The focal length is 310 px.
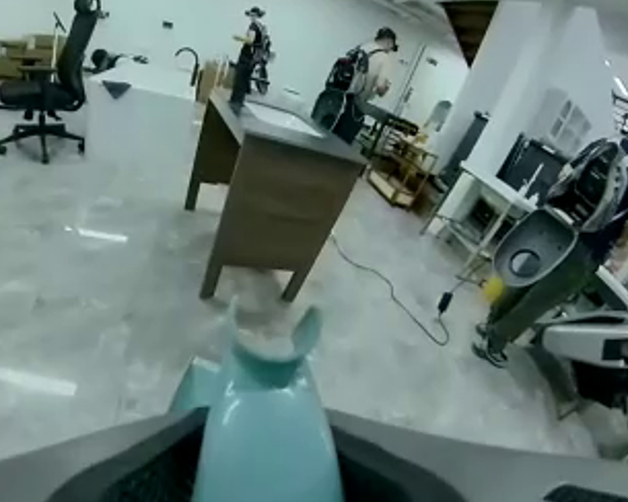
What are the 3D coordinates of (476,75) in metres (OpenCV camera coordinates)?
(2.074, -2.129, 3.509)

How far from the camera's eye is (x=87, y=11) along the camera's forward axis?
1.41m

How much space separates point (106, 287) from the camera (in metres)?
1.08

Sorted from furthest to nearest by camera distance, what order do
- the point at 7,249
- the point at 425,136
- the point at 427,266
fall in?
the point at 425,136 > the point at 427,266 > the point at 7,249

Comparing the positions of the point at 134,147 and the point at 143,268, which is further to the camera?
the point at 134,147

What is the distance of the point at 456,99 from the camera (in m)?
3.73

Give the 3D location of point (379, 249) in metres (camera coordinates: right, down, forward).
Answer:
(0.508, -0.009, 2.434)

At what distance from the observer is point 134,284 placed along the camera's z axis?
3.808 feet

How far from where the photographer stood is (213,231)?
1719 mm

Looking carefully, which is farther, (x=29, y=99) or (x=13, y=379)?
(x=29, y=99)

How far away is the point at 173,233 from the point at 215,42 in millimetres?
4606

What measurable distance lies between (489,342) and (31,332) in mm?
2491

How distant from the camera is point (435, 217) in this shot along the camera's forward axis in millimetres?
3218

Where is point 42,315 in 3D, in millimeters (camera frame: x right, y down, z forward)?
(-970, 238, 838)

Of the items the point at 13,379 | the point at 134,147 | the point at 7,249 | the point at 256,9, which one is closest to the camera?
the point at 13,379

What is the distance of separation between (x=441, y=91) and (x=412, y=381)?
19.210ft

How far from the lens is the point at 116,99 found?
1656 mm

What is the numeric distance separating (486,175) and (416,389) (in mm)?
2214

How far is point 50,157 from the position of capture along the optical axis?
1627mm

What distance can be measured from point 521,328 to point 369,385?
4.205 feet

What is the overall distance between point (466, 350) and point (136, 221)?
6.795 feet

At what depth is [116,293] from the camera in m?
1.08
